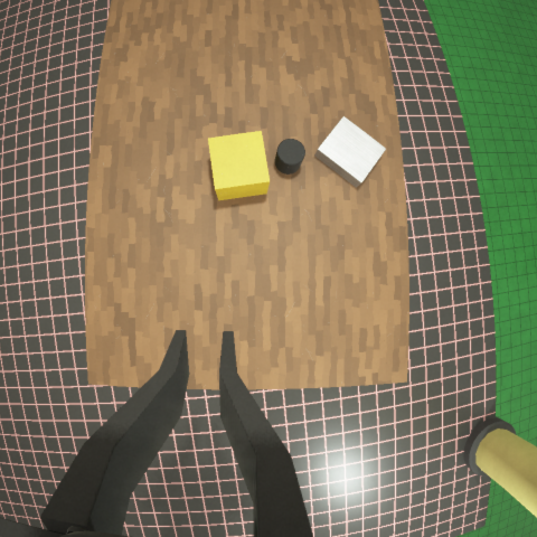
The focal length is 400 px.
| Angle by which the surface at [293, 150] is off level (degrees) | 0 degrees |
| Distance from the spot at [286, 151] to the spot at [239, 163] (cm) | 6.2 cm |
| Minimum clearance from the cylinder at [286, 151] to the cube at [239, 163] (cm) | 1.6 cm |
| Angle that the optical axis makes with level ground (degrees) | 86 degrees |
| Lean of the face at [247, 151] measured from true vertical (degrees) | 90 degrees |
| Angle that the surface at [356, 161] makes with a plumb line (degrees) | 90 degrees |
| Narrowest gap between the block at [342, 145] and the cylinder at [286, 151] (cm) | 1.9 cm |
